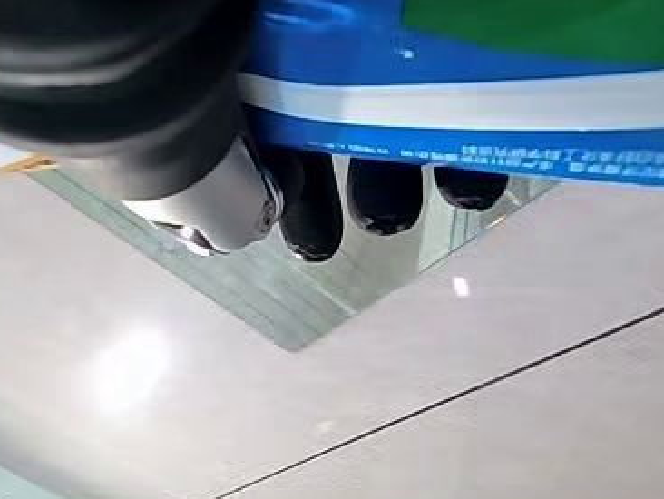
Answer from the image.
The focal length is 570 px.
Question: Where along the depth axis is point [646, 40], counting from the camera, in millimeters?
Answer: 62 mm

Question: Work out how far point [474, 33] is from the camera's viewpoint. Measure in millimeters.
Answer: 68 mm

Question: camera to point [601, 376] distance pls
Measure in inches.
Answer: 24 in

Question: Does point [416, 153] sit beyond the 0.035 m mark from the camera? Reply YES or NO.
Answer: YES

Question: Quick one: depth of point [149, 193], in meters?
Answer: 0.09 m

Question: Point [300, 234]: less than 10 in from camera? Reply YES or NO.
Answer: YES

